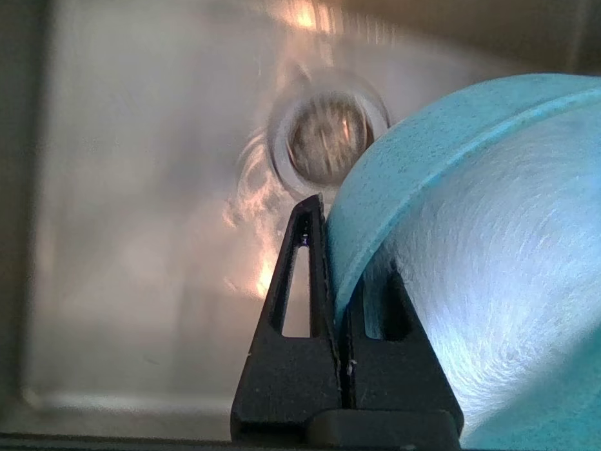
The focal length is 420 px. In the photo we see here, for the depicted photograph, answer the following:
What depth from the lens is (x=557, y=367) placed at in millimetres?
177

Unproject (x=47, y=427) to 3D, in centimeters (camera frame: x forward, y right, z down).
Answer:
(33.8, -21.2, 16.9)

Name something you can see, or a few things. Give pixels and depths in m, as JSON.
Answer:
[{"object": "drain strainer", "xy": [329, 137], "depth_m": 0.381}, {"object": "teal bowl", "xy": [516, 264], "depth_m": 0.166}]

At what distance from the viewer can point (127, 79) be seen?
0.33 meters

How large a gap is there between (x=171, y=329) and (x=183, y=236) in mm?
87

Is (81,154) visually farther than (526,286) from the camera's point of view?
Yes

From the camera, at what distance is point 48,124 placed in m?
0.32

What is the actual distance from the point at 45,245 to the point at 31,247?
0.035ft

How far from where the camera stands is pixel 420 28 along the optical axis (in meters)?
0.36

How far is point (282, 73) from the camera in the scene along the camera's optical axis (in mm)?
358

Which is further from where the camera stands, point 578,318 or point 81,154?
point 81,154

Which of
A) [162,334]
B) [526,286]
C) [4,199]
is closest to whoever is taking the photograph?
[526,286]

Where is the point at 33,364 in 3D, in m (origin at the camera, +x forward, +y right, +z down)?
(0.351, -0.232, 0.120)

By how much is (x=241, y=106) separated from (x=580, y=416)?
30.4 centimetres

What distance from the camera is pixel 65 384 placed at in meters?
0.36

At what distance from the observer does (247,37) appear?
34.4 cm

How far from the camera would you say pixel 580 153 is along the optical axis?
0.14 m

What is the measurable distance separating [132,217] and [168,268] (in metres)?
0.05
